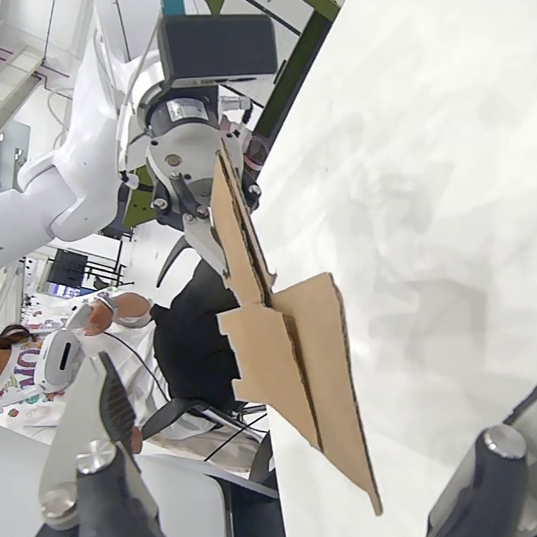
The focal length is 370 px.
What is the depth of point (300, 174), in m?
0.536
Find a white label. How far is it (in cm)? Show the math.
Position in the image: (182, 108)
Edge pixels: (167, 111), (205, 108)
Span in the image = sqrt((205 - 167)**2 + (111 - 108)**2) = 38 px
Physical span ~ 2.9 cm
Distance from the camera = focal length * physical span / span in the image = 370 * 2.9 / 38 = 28.2 cm
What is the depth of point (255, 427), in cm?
103.9
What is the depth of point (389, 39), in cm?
40.0
